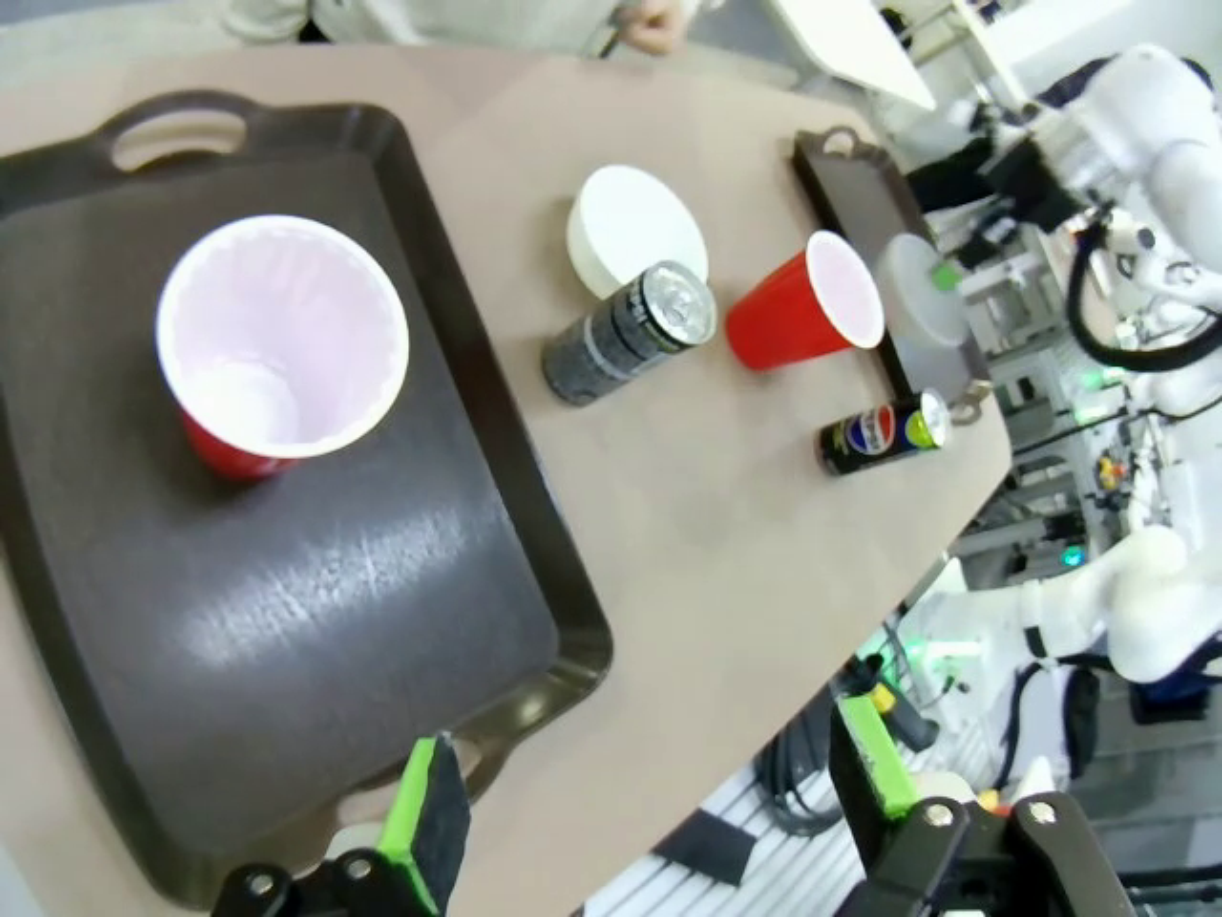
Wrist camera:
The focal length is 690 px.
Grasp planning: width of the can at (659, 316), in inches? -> That'd be about 1.8 in.
